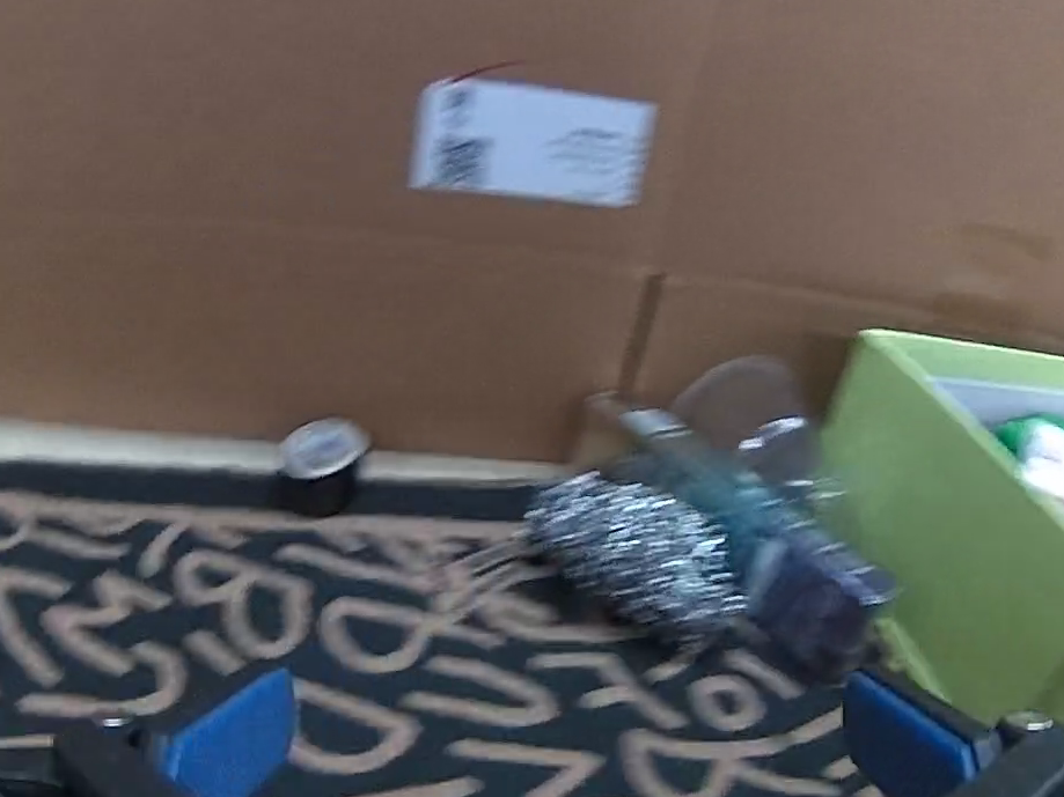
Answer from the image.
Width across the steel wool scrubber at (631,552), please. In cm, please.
4 centimetres

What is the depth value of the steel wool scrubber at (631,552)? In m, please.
0.28 metres

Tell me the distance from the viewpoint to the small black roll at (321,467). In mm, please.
305 millimetres

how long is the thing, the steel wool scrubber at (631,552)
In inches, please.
3 inches

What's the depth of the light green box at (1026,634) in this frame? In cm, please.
25 centimetres

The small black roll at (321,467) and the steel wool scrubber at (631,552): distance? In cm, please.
12 centimetres

